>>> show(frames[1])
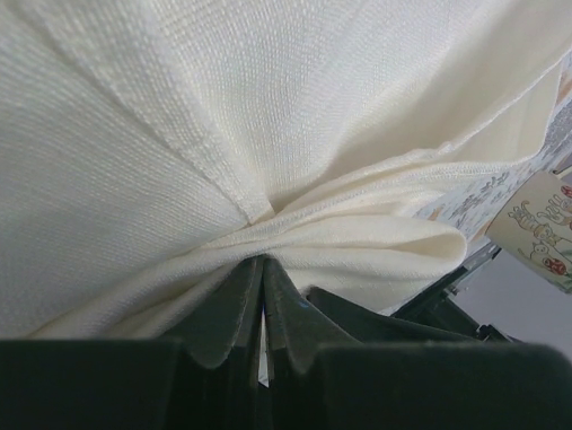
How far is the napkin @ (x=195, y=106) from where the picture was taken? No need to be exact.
89 millimeters
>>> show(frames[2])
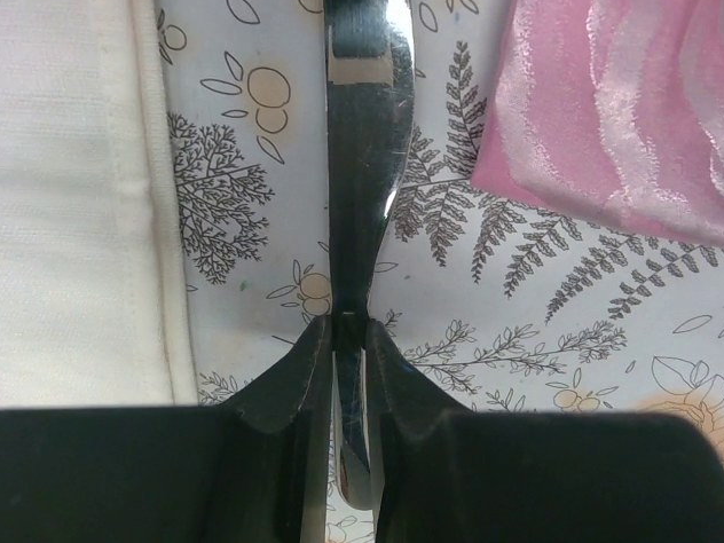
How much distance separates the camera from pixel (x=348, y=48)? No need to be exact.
108 millimeters
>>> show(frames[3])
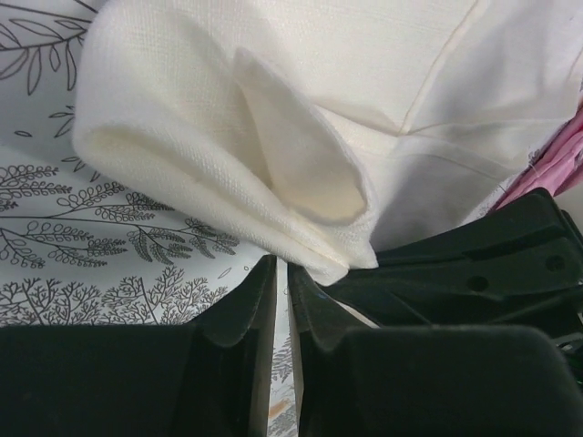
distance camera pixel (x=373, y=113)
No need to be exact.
154 millimeters
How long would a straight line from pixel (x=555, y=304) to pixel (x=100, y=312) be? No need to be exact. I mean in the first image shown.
805 millimeters
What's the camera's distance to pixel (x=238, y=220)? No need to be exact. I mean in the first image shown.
124 millimeters
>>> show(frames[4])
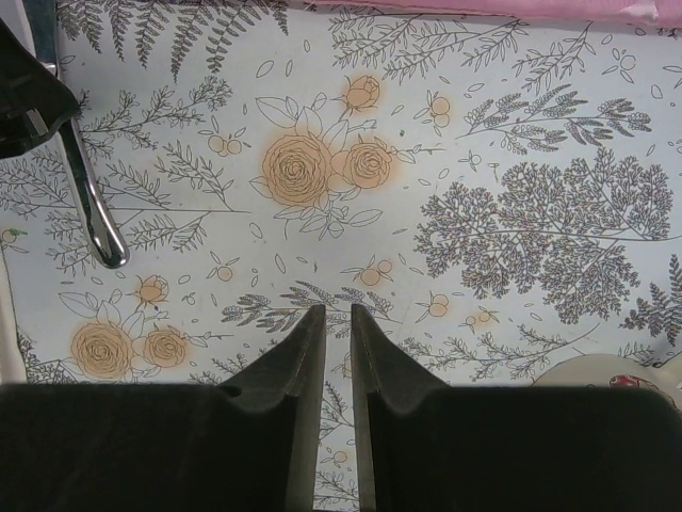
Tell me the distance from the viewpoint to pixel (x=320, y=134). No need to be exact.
239 millimeters
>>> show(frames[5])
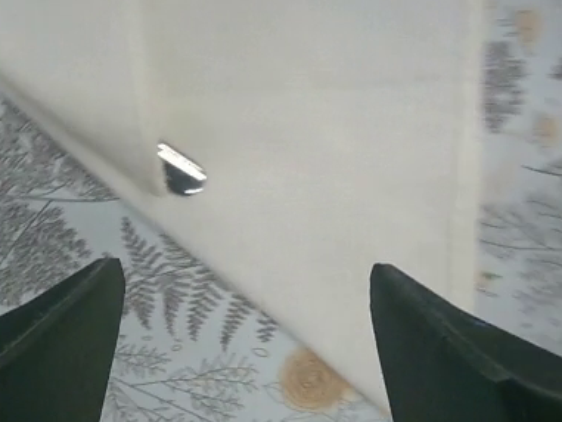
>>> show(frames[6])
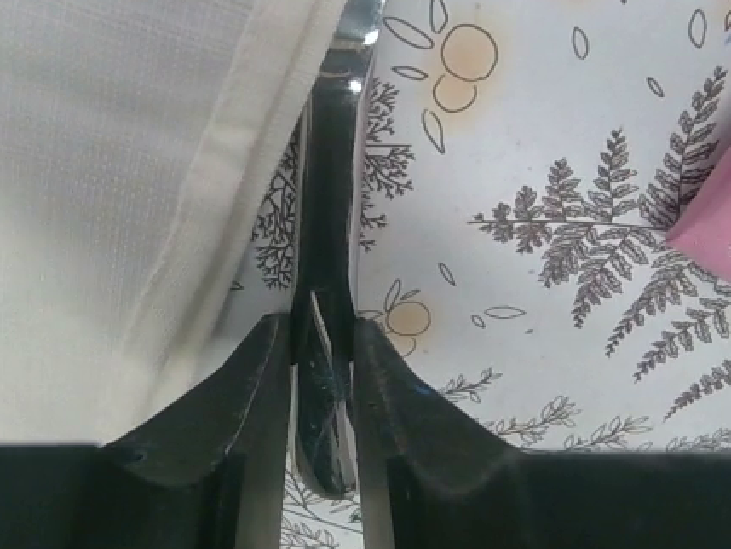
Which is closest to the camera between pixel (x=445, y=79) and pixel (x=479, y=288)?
Pixel (x=445, y=79)
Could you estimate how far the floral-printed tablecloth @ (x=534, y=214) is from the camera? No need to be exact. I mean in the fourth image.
250 millimeters
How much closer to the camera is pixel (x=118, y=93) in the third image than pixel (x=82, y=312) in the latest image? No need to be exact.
51 millimeters
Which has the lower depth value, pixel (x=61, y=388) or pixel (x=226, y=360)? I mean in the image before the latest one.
Pixel (x=61, y=388)
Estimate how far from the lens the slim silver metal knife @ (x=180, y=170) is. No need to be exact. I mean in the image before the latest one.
294 millimeters
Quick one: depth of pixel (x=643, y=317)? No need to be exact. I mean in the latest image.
160 millimeters
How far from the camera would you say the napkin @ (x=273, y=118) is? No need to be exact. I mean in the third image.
121 millimeters
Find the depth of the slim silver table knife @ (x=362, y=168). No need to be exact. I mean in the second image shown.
123 millimeters
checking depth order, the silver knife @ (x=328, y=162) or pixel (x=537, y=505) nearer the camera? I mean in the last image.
Pixel (x=537, y=505)
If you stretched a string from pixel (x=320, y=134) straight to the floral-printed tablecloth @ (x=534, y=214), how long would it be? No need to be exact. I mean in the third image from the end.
136 millimeters
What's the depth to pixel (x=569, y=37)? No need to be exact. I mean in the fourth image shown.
228 millimeters
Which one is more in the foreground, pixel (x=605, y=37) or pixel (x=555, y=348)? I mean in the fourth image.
Pixel (x=605, y=37)
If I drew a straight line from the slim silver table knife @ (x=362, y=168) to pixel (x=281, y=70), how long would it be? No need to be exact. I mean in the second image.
32 millimeters
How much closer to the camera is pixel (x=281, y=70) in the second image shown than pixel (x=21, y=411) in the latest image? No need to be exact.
42 millimeters
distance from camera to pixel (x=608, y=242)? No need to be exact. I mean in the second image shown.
138 millimeters
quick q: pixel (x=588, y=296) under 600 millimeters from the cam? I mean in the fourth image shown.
Yes
